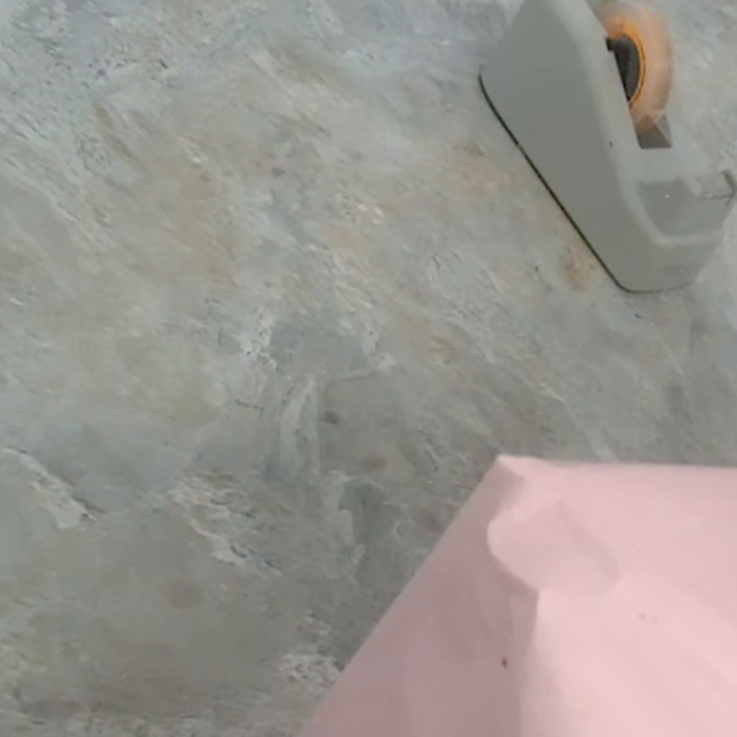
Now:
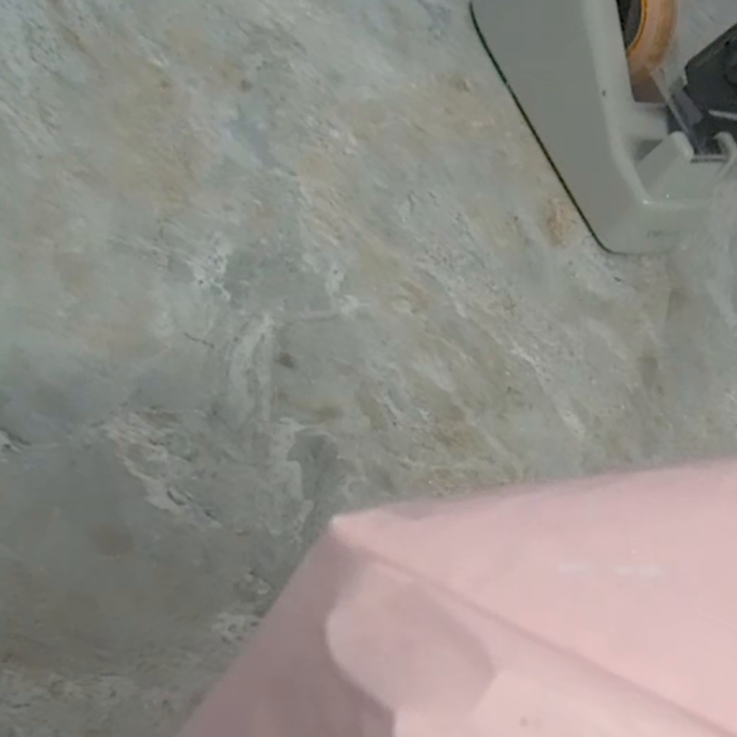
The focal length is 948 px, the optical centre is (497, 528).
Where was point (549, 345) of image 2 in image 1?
[577, 383]
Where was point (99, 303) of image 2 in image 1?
[158, 380]
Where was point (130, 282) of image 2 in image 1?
[184, 358]
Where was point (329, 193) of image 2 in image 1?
[360, 261]
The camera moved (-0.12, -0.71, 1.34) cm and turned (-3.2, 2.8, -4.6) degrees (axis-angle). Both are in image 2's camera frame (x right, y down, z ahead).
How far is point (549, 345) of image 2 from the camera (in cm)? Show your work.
Match in image 1: (577, 383)
Lens distortion: small, but non-square pixels can throw off triangulation
Estimated depth ≈ 32.6 cm
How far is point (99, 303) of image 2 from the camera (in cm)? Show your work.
Match in image 1: (158, 380)
Lens distortion: small, but non-square pixels can throw off triangulation
Estimated depth ≈ 23.9 cm
